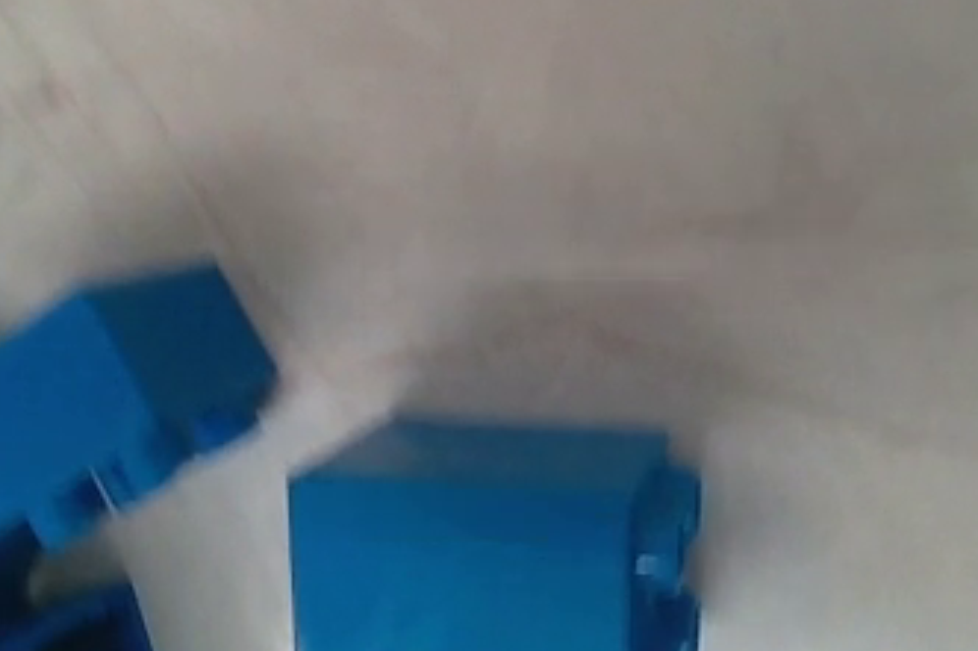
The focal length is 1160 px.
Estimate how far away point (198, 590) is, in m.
0.171
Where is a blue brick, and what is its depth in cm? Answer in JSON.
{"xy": [490, 602], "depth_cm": 12.3}
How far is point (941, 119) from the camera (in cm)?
13.4
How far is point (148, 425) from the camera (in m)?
0.134
